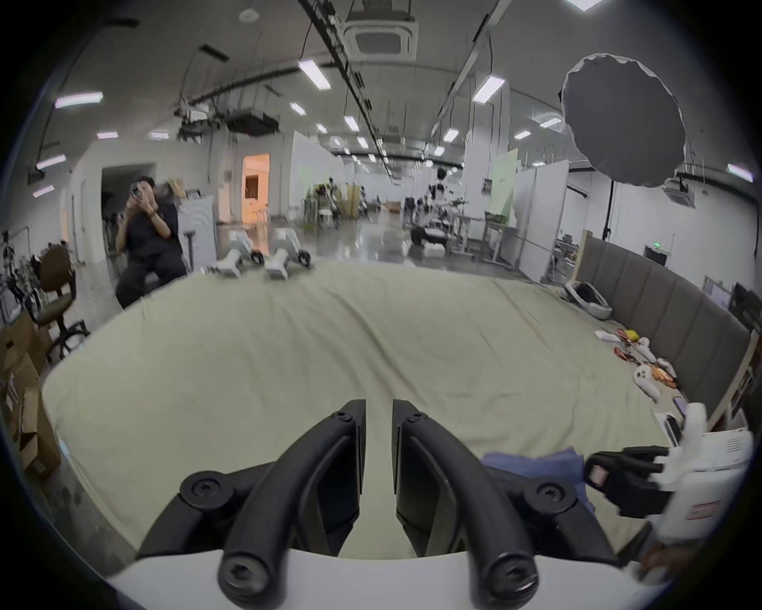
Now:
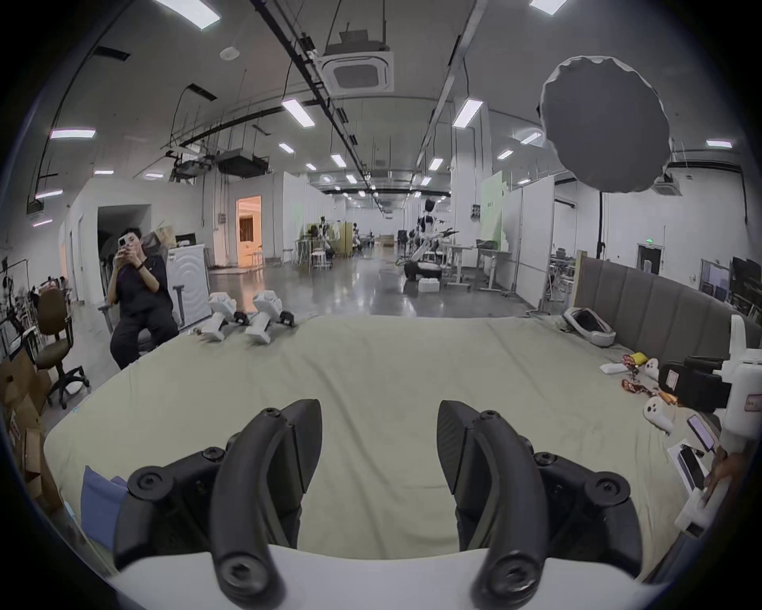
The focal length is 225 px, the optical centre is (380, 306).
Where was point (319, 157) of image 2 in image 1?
[331, 119]
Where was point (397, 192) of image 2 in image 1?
[408, 160]
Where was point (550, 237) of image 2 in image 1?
[559, 220]
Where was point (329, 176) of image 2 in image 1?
[339, 139]
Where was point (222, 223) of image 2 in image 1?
[228, 180]
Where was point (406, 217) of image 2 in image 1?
[415, 185]
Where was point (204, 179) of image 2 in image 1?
[212, 137]
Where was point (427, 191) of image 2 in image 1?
[439, 161]
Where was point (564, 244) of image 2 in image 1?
[571, 231]
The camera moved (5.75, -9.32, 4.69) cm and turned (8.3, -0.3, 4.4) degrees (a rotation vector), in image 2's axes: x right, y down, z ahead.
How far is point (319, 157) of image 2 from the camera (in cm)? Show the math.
Same point in image 1: (331, 119)
Lens distortion: too large to triangulate
Estimated depth: about 642.8 cm
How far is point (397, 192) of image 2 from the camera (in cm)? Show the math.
Same point in image 1: (408, 160)
Lens distortion: too large to triangulate
Estimated depth: about 671.9 cm
